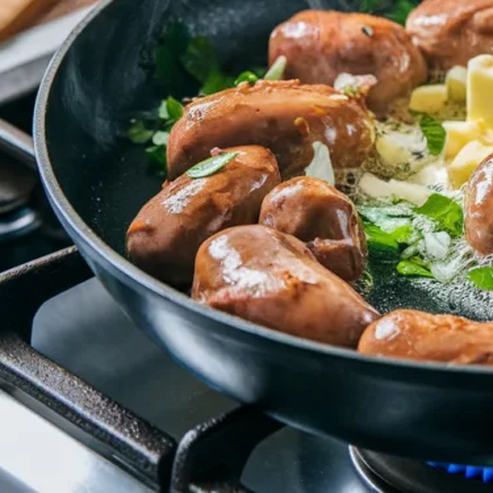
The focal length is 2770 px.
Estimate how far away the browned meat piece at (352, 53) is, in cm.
80.1
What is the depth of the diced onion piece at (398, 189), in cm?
76.5
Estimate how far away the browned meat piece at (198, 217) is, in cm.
71.9
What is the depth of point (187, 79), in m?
0.804
